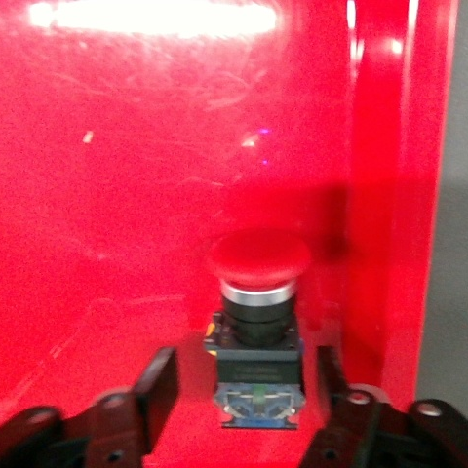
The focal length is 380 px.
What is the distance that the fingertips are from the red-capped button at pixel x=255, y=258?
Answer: 0.061 metres
